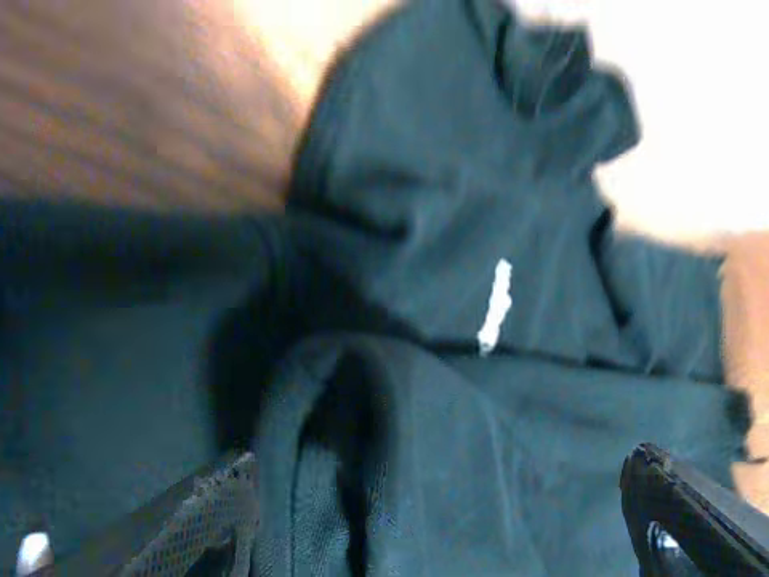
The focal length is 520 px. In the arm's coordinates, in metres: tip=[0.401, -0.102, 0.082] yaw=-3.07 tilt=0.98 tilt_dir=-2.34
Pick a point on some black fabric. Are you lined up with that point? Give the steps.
Black fabric: pixel (407, 321)
Spot straight below the gripper: (205, 425)
Error right in the picture ≈ 0.083 m
Error up in the picture ≈ 0.037 m
Picture right, in the arm's axes = (cos(yaw), sin(yaw)) = (cos(-3.07), sin(-3.07)) = (-0.997, -0.072)
Picture up, in the arm's axes = (-sin(yaw), cos(yaw)) = (0.072, -0.997)
Move = error right · picture right + error up · picture up = 0.083 · (-0.997, -0.072) + 0.037 · (0.072, -0.997) = (-0.080, -0.043) m
New position = tip + move = (0.401, -0.102) + (-0.080, -0.043) = (0.321, -0.145) m
Length of the move = √((-0.080)² + (-0.043)²) = 0.091 m
Lined up (within 0.02 m)? 0.091 ≥ 0.02, so no
